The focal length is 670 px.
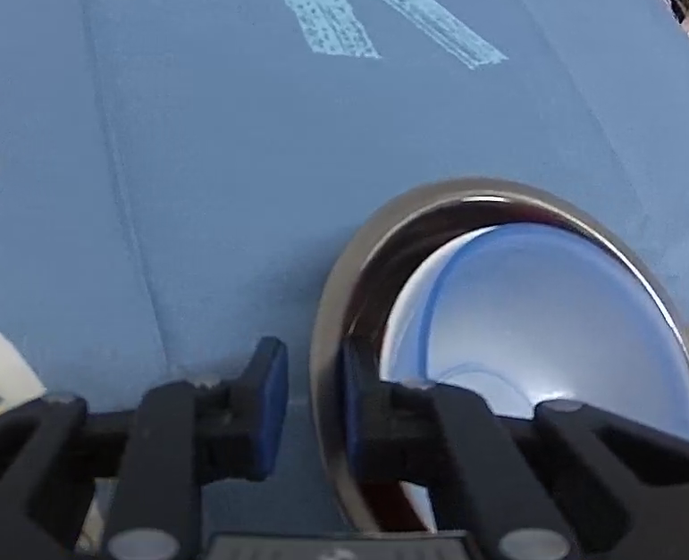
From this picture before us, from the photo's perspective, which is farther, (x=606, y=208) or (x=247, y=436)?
(x=606, y=208)

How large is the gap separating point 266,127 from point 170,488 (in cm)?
18.4

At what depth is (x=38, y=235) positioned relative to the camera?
0.608 feet

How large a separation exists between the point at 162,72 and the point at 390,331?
14.1cm

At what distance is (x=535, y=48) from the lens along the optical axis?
342 millimetres

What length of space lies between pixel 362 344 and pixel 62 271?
9.6 cm

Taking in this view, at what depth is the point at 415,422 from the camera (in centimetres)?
10.5

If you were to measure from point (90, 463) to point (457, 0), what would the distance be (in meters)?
0.315

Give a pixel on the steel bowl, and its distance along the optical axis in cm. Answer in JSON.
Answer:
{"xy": [331, 312], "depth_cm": 15.3}

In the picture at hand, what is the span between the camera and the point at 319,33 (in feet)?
0.900

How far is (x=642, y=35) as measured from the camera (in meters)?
0.413

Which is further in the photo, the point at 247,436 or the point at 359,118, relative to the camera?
the point at 359,118

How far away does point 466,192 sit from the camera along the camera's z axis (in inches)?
7.24

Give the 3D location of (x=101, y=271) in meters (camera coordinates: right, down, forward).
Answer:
(-0.072, -0.001, 0.189)

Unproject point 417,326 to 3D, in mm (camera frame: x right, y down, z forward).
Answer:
(17, 11, 155)

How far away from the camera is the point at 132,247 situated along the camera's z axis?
0.197 metres

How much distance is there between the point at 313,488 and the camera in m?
0.184

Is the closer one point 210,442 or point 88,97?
point 210,442
